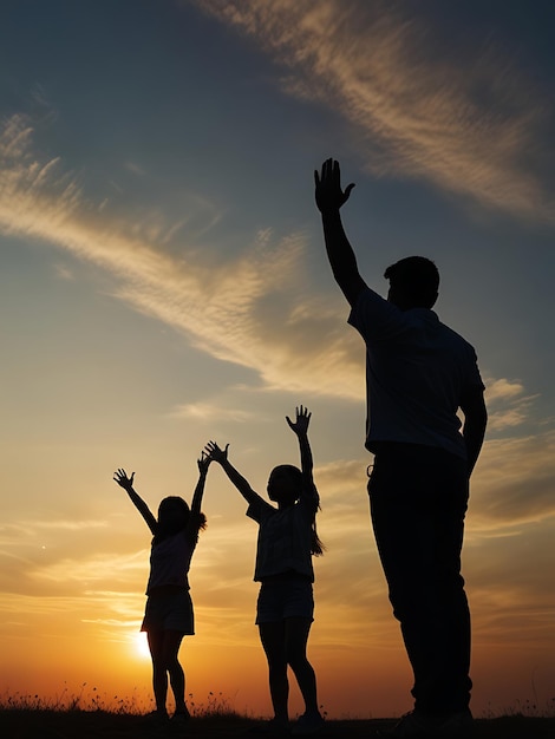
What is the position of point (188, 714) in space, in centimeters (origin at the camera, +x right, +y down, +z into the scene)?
(-105, 407, 1000)

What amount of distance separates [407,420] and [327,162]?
4.91 ft

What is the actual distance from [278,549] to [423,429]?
13.9ft

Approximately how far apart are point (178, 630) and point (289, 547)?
231 cm

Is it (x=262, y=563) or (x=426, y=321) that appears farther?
(x=262, y=563)

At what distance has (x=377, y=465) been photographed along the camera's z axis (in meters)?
4.59

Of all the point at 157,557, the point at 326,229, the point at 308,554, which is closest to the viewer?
the point at 326,229

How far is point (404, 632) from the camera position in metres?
4.38

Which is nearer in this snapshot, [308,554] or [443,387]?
[443,387]

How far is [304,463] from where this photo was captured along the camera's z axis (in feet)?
28.1

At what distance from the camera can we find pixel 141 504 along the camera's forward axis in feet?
35.1

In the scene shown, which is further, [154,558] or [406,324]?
[154,558]

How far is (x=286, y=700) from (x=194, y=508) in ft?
9.65

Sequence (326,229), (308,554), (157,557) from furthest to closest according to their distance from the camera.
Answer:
(157,557), (308,554), (326,229)

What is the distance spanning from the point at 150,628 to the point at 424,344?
6653 millimetres

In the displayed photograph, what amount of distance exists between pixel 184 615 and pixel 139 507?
1.50 metres

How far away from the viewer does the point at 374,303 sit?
14.5 feet

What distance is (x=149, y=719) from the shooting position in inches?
366

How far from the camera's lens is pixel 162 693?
9359 mm

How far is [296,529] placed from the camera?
8461mm

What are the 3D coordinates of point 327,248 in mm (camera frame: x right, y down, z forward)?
(267, -645, 4516)

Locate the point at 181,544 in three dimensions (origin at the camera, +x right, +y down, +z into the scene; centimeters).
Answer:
(-117, 213, 1027)

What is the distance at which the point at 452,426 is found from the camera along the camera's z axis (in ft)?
15.4
